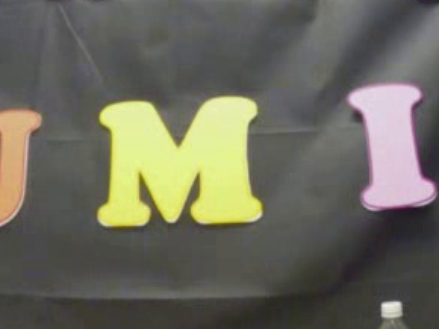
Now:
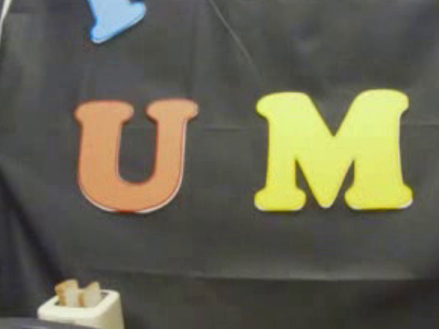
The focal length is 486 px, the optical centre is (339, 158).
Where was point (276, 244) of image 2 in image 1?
[122, 262]
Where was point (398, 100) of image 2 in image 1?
[247, 108]
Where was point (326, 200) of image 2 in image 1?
[171, 215]
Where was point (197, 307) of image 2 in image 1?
[45, 328]
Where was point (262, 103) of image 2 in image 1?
[106, 113]
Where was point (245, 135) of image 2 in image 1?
[89, 147]
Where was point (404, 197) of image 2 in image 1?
[253, 210]
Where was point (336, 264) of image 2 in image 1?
[186, 281]
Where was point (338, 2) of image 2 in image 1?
[187, 6]
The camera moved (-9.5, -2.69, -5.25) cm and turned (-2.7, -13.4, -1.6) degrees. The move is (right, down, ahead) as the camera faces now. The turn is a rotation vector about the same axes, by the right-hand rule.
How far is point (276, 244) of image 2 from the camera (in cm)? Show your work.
Same point in image 1: (122, 262)
Lens distortion: too large to triangulate
Estimated depth: about 106.5 cm
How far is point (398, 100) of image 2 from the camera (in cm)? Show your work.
Same point in image 1: (247, 108)
Lens distortion: too large to triangulate
Estimated depth: about 113.1 cm
